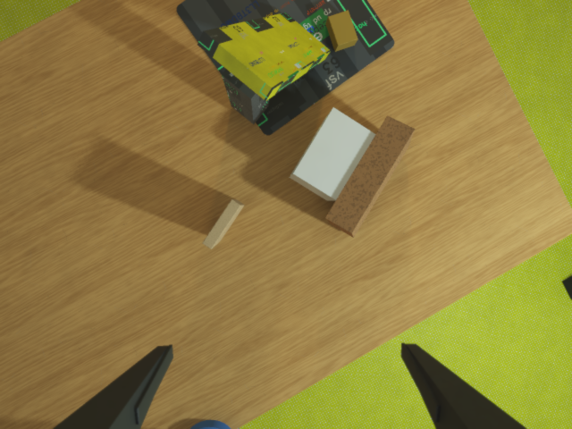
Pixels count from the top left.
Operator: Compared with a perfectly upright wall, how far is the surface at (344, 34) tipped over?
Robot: 90 degrees
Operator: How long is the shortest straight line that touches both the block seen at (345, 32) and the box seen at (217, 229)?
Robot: 11in
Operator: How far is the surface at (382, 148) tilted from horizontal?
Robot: 19 degrees
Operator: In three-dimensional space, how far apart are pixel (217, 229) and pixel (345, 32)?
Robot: 14in
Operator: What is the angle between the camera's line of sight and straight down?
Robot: 4 degrees
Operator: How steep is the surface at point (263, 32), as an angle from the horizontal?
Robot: 51 degrees
